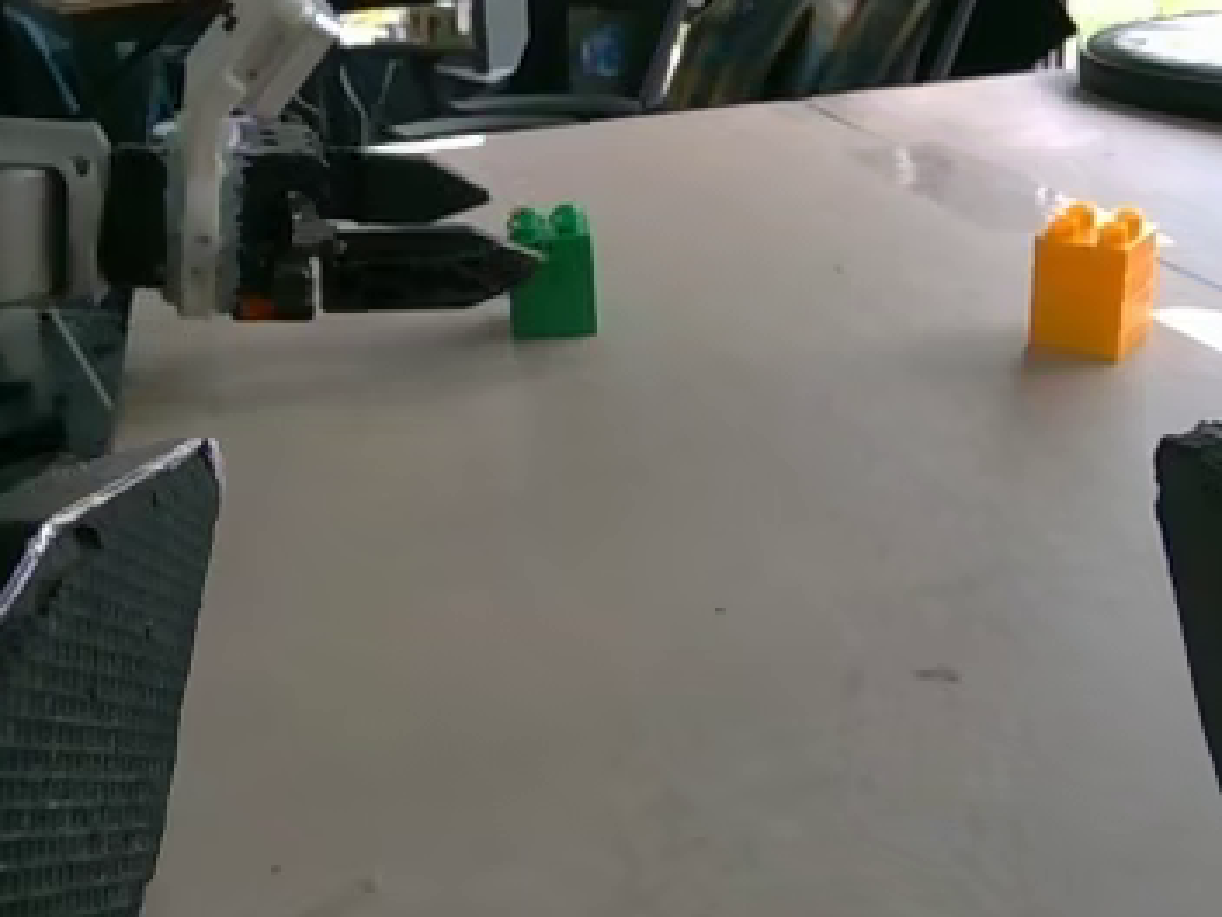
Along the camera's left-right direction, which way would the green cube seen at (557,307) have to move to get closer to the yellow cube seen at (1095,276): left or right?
right
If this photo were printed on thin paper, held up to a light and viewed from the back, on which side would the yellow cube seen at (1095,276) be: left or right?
left
